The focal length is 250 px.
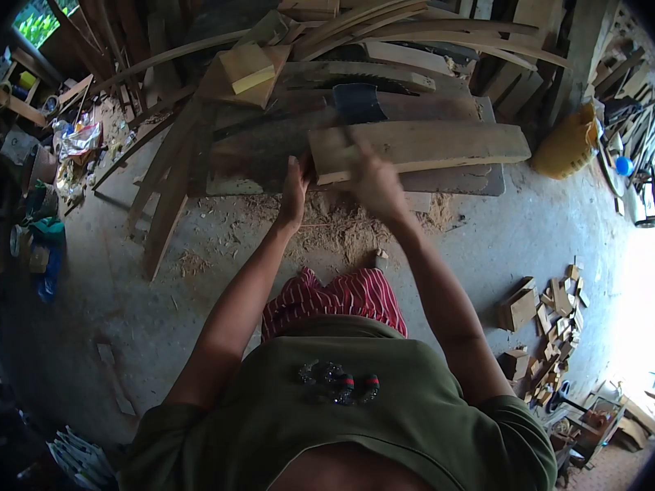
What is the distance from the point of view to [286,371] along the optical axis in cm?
19.9

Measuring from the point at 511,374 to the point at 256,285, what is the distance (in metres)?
1.821

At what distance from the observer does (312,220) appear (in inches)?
51.76

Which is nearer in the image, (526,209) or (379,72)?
(379,72)

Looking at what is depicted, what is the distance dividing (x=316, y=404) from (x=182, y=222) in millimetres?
1414

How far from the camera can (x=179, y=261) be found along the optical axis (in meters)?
1.276

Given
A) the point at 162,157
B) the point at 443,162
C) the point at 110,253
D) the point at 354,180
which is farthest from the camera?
the point at 110,253

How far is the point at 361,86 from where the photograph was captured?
0.476 metres

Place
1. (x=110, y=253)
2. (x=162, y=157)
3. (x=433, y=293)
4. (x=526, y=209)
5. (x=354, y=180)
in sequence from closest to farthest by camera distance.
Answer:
(x=433, y=293)
(x=354, y=180)
(x=162, y=157)
(x=110, y=253)
(x=526, y=209)

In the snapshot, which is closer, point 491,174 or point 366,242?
point 491,174

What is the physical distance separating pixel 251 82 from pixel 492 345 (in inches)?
74.72

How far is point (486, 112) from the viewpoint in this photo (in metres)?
0.538

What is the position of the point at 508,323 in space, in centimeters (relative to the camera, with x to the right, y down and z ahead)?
(115.2, 49.3, 124.6)

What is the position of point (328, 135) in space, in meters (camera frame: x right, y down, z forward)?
(0.002, -0.196, 0.421)

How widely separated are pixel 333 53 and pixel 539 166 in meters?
1.881

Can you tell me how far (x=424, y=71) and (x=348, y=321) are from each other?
25.57 inches

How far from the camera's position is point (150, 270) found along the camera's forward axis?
116.1 centimetres

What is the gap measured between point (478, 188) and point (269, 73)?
0.553 meters

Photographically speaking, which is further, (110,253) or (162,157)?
(110,253)

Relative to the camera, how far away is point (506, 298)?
1280mm

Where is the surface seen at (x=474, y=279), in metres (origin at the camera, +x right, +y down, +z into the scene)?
(0.900, 0.208, 1.346)

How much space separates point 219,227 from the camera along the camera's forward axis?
1303 millimetres

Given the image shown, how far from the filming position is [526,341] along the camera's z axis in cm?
135.5
